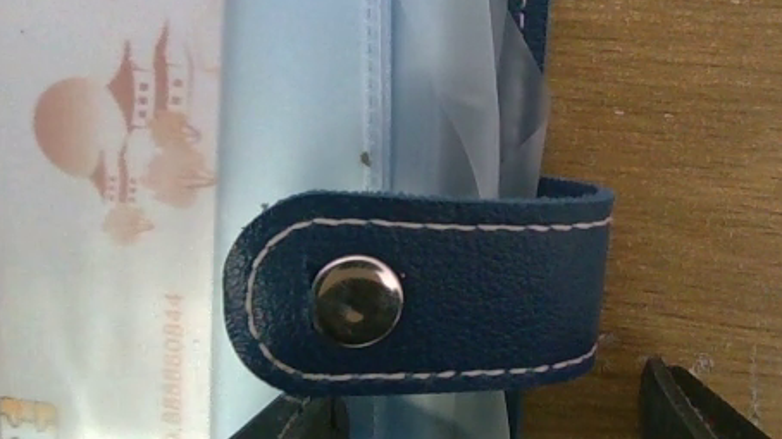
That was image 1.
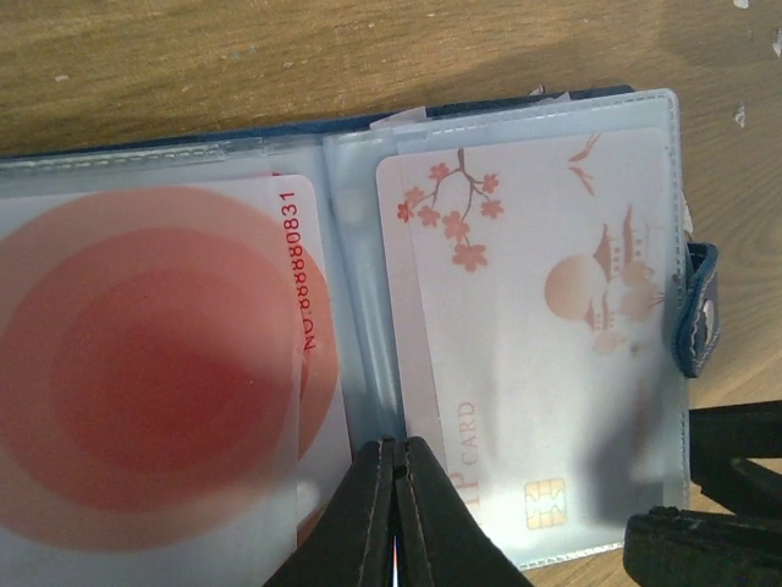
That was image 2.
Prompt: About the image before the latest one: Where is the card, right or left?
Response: left

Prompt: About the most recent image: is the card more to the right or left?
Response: right

